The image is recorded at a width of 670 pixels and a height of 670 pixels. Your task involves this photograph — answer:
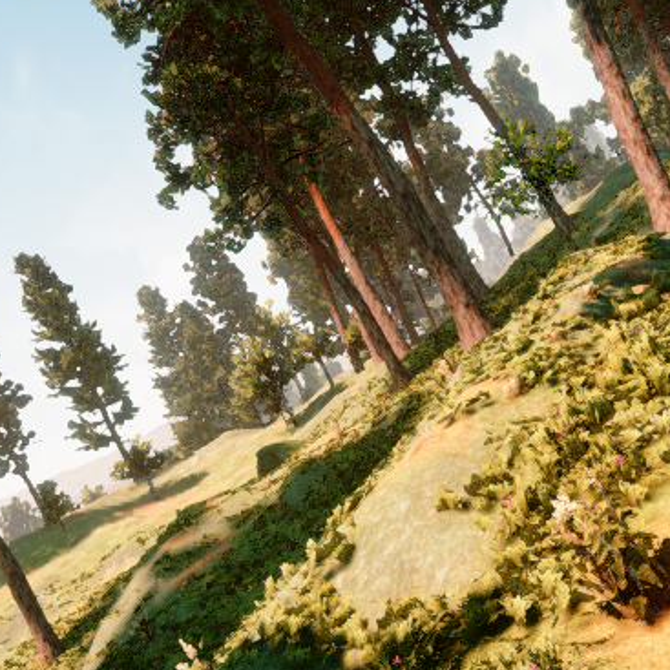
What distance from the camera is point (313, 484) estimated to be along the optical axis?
2119 centimetres

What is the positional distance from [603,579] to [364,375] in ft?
139

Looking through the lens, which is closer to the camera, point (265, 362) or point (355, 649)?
point (355, 649)

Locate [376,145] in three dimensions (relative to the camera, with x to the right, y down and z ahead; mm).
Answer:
(1748, -7431, 22853)

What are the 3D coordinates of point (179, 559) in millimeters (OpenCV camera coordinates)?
(-5302, 7905, 21458)

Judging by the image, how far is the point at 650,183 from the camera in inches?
618

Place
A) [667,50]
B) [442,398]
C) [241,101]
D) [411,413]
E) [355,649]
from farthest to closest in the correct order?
[667,50]
[241,101]
[411,413]
[442,398]
[355,649]

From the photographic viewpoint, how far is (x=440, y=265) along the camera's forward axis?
880 inches

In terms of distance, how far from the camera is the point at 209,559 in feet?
67.2

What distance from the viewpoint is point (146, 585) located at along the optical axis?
2153cm

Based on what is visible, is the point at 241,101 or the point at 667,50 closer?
the point at 241,101

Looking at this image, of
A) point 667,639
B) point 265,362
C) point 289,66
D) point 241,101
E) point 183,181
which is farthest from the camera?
point 265,362

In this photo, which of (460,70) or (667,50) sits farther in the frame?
(667,50)

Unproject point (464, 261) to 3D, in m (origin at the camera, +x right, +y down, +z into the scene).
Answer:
(7.86, -4.35, 34.19)

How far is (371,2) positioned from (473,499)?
37540mm

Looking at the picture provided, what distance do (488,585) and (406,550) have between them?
46.5 inches

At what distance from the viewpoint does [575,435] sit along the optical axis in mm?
5478

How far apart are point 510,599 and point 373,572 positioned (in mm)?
1872

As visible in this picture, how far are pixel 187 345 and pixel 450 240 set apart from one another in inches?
2102

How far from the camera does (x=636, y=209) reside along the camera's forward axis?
80.9 feet

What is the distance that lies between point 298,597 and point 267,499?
18.3 m

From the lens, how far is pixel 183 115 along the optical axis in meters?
26.6

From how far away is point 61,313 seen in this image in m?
61.1
